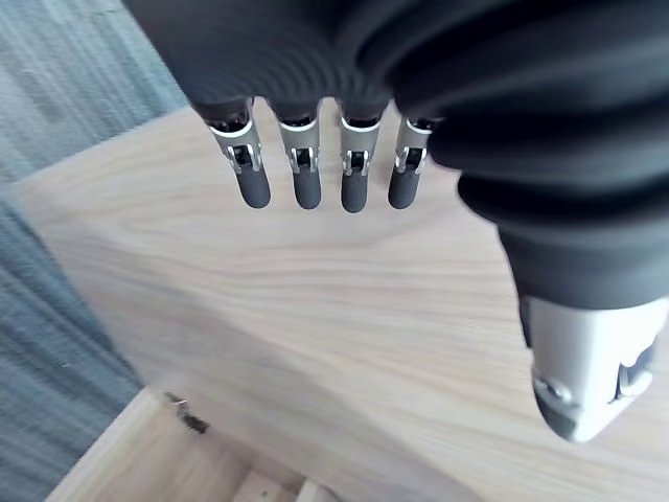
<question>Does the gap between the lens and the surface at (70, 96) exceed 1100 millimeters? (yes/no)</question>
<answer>no</answer>
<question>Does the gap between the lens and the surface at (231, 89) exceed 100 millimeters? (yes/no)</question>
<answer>no</answer>
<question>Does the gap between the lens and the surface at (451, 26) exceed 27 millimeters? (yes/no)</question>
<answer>yes</answer>
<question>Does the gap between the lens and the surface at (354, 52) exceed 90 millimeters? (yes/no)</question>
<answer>no</answer>
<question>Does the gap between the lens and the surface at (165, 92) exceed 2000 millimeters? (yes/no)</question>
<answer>no</answer>
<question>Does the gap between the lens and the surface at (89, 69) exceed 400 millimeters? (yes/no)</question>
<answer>yes</answer>
